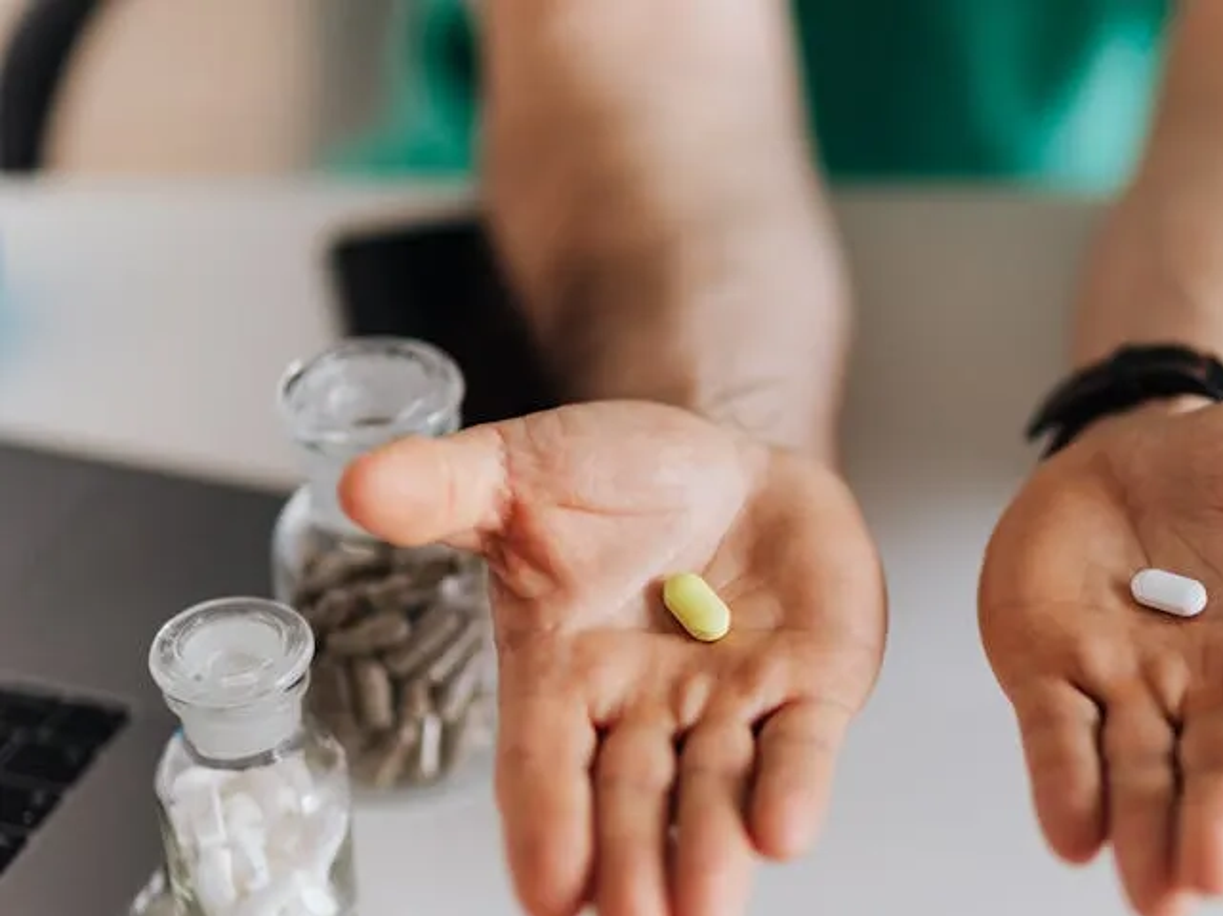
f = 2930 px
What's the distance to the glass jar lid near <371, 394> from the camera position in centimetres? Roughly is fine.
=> 69 cm
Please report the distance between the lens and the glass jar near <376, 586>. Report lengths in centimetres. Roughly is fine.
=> 69 cm
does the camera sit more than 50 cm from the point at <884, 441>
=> yes
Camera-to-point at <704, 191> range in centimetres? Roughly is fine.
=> 83 cm
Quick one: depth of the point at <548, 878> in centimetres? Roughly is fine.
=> 60 cm
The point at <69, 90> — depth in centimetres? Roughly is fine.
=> 93 cm
